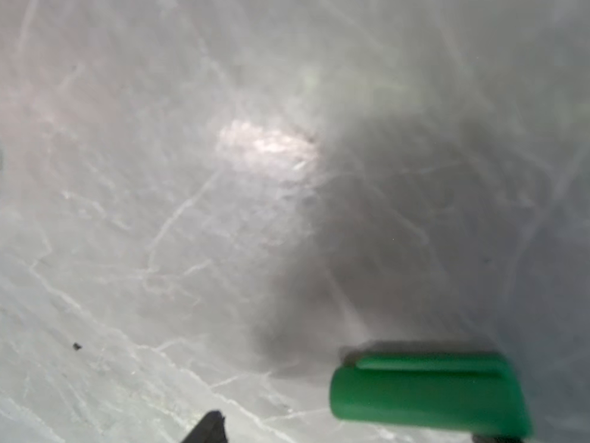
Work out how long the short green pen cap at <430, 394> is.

I'd say 4.2 cm.

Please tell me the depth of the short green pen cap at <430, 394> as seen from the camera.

Looks like 8.7 cm.

